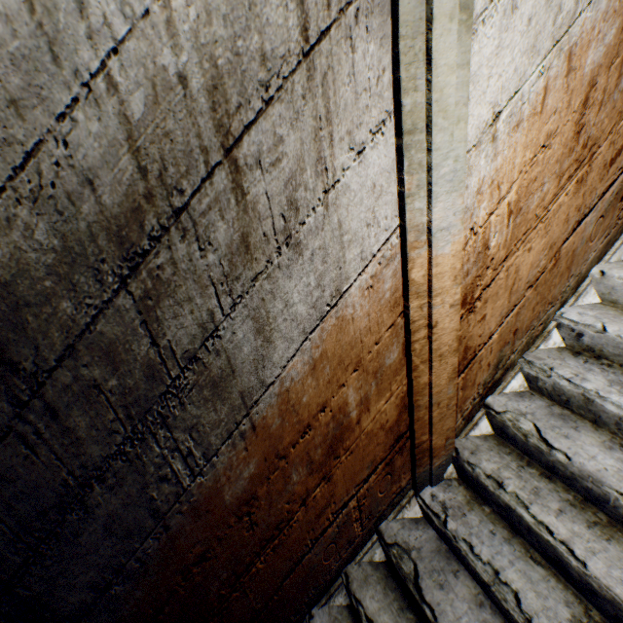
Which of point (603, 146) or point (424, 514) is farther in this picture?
point (424, 514)

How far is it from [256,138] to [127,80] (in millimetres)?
285

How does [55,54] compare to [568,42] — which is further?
[568,42]

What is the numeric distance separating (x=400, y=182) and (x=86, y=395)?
110 centimetres

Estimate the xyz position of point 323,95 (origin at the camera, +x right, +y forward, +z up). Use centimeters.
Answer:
(3, 82, 57)

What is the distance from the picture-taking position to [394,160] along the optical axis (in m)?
0.98

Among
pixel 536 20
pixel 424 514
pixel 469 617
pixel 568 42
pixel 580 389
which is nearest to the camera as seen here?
pixel 536 20

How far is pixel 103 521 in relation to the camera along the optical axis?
987mm

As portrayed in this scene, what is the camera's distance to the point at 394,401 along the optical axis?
1386 millimetres

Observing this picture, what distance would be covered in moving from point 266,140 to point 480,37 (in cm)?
77

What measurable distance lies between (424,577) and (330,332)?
130 centimetres

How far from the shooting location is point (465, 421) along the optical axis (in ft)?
5.56

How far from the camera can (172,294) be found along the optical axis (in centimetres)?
83

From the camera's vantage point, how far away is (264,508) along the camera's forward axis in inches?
50.1

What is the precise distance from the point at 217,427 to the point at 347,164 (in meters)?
0.93

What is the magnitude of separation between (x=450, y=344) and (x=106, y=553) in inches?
58.1

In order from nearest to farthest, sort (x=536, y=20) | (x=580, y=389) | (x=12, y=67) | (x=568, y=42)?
1. (x=12, y=67)
2. (x=536, y=20)
3. (x=568, y=42)
4. (x=580, y=389)

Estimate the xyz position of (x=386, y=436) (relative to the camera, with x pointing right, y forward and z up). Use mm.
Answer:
(351, 1449, -582)

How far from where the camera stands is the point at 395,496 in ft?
5.46

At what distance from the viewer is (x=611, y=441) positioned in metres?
1.36

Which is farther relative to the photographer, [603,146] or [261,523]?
[603,146]

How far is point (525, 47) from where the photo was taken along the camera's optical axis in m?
1.04

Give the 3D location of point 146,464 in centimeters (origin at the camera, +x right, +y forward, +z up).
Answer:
(-52, 98, -48)
